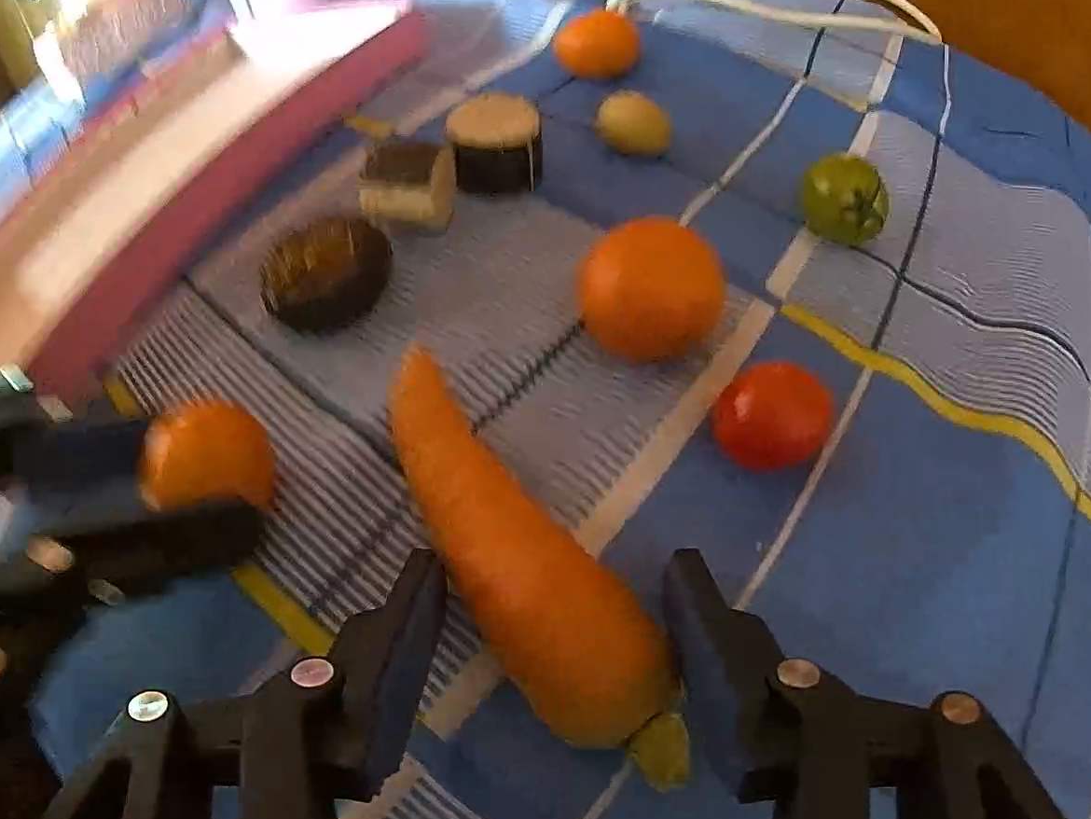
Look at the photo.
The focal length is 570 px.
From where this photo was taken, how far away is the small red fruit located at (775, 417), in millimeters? 126 mm
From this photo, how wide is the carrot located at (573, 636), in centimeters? 2.5 cm
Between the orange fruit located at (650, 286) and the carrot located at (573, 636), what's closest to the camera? the carrot
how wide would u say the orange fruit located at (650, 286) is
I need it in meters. 0.038 m
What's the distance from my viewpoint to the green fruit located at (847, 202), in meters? 0.165 m
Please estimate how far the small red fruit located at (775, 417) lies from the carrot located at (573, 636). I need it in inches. 2.7 in
